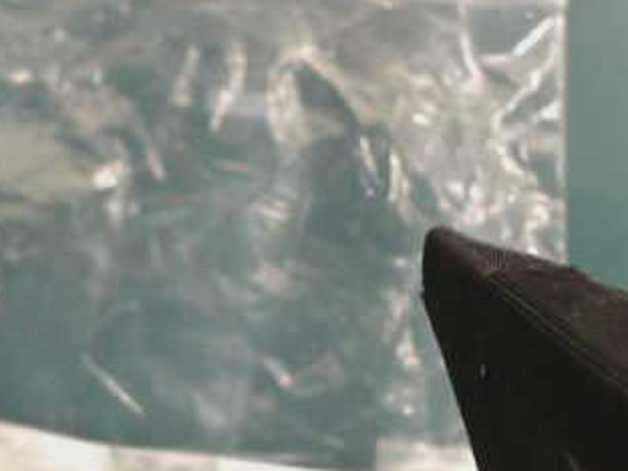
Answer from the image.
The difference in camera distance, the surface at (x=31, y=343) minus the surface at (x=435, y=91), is -5.3 cm.
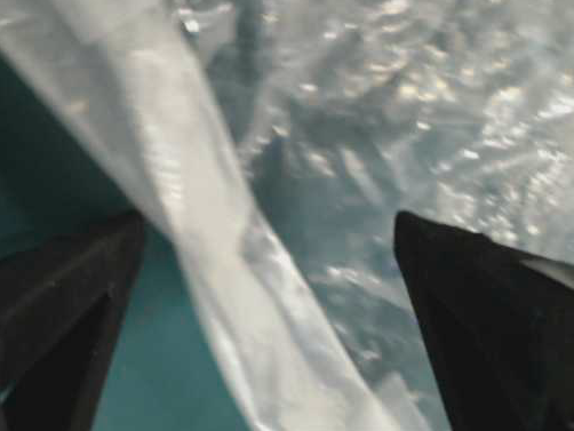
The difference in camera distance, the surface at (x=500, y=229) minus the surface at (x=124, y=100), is 7.3 cm.
